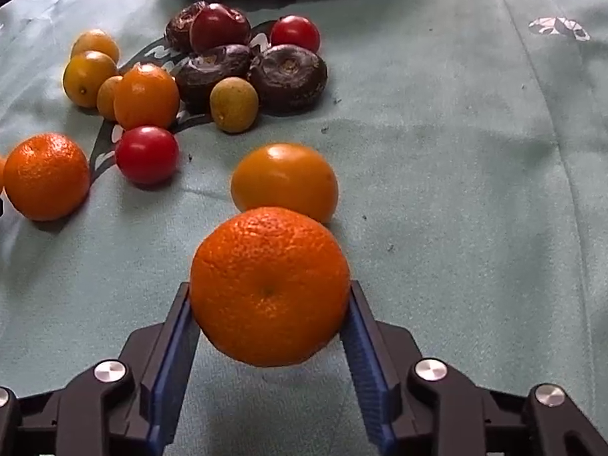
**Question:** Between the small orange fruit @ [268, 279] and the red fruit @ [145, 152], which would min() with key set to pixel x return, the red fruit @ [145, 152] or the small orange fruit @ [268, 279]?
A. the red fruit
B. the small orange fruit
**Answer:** A

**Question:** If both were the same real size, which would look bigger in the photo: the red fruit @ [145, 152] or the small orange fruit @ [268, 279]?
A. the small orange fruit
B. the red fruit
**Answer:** A

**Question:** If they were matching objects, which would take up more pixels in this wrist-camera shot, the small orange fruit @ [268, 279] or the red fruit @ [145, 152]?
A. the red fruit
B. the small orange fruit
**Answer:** B

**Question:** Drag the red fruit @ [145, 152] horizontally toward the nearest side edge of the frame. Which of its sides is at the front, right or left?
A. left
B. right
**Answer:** A

